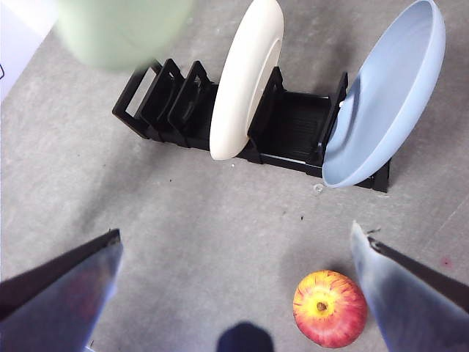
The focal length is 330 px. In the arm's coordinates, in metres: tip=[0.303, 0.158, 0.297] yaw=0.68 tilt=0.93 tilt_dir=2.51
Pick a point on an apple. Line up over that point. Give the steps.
Apple: pixel (330, 304)
Going straight down, the gripper lands at: (320, 318)
Gap right in the image ≈ 0.036 m
Gap up in the image ≈ -0.034 m (as if seen from straight overhead; perspective puts the point's pixel above the landing spot)
Image right, in the arm's axes = (cos(yaw), sin(yaw)) = (cos(0.68), sin(0.68)) = (0.778, 0.629)
Image up, in the arm's axes = (-sin(yaw), cos(yaw)) = (-0.629, 0.778)
Move = gap right × image right + gap up × image up = 0.036 × (0.778, 0.629) + (-0.034) × (-0.629, 0.778) = (0.049, -0.004) m
Target = tip + move = (0.303, 0.158) + (0.049, -0.004) = (0.352, 0.154) m
Distance to move = √(0.049² + (-0.004)²) = 0.049 m
Lined up before the move (within 0.02 m)? 0.049 ≥ 0.02, so no
